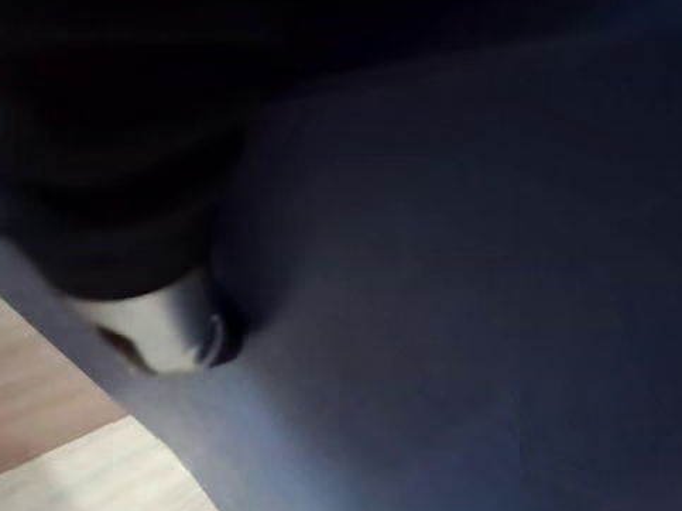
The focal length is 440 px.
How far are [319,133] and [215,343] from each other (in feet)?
0.174

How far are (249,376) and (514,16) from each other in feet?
0.306

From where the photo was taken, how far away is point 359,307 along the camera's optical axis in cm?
7.7

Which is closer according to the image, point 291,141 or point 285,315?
point 291,141

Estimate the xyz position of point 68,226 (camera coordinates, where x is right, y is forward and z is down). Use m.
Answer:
(-0.040, 0.064, -0.004)

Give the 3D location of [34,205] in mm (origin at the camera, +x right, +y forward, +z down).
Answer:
(-44, 62, -7)

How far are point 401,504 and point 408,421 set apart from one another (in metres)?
0.034

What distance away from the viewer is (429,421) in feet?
0.275

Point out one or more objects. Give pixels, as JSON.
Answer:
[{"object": "dark blue flat folder", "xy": [523, 281]}]

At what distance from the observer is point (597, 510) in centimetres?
7.4

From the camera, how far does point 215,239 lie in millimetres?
87

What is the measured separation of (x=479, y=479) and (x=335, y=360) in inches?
1.42

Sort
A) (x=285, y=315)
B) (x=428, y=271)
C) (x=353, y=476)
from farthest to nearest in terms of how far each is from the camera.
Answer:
1. (x=353, y=476)
2. (x=285, y=315)
3. (x=428, y=271)

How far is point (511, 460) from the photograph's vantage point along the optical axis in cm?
7.8

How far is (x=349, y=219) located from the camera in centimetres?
6.8

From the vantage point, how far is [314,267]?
3.07 inches

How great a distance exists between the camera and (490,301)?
0.209 ft

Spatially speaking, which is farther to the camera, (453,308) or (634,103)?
(453,308)
